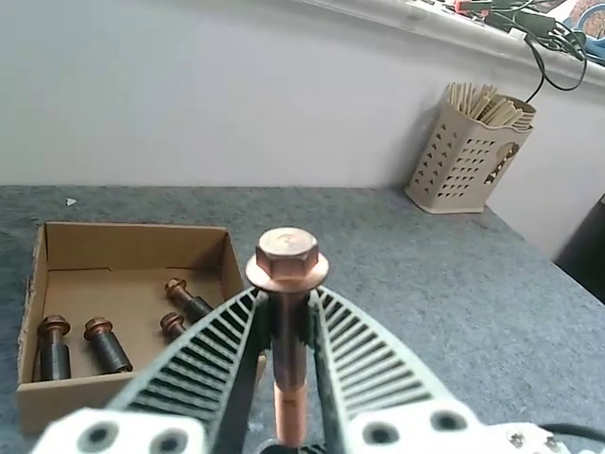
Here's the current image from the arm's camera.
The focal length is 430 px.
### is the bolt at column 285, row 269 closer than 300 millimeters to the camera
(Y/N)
Y

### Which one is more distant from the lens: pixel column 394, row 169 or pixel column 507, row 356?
From the camera's viewpoint, the farther of pixel column 394, row 169 and pixel column 507, row 356 is pixel column 394, row 169.

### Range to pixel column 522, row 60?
Pixel column 522, row 60 is at a depth of 635 millimeters.

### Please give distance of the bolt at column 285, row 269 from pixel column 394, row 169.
The distance from the bolt at column 285, row 269 to pixel column 394, row 169 is 606 millimeters.

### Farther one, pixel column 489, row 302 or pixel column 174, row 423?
Ranking pixel column 489, row 302 and pixel column 174, row 423 by depth, the farther comes out as pixel column 489, row 302.

